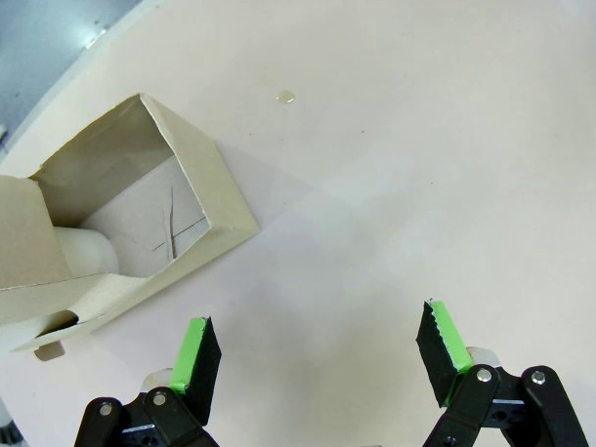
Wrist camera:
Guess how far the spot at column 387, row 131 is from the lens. 240 millimeters
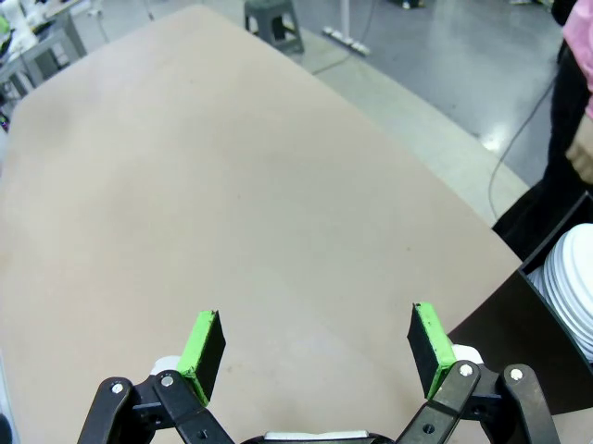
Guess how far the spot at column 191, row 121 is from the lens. 475 millimeters
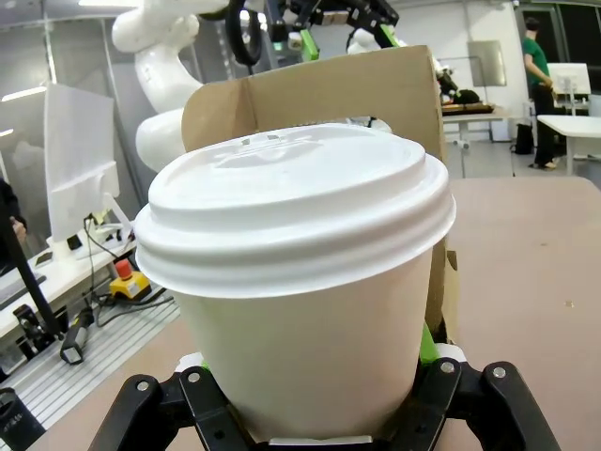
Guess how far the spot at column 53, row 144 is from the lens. 595 millimeters
